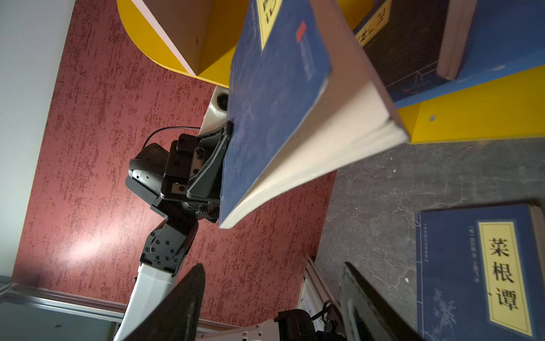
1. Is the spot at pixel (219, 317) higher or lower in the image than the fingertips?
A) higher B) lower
B
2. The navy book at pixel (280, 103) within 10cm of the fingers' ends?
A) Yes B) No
A
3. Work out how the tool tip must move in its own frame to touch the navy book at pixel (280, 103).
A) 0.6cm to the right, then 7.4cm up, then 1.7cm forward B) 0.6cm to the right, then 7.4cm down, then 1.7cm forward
A
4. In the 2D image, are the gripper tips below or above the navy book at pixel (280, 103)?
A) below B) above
A
